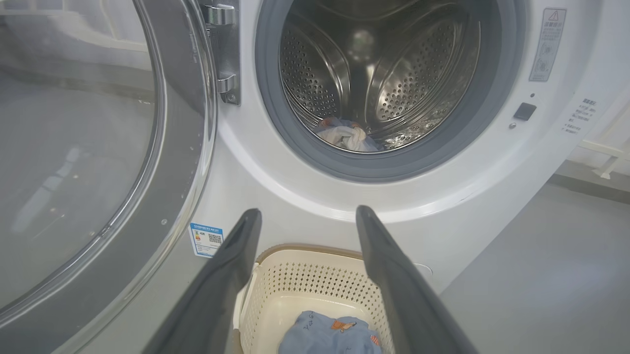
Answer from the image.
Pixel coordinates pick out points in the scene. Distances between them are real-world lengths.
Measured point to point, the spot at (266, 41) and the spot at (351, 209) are 0.294 meters apart.
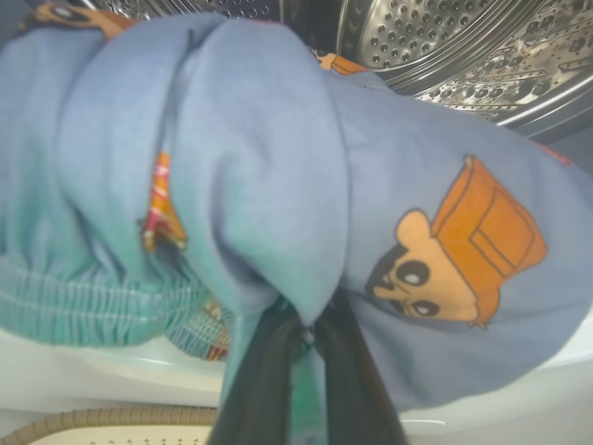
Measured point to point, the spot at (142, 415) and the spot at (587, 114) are 0.295 meters apart.
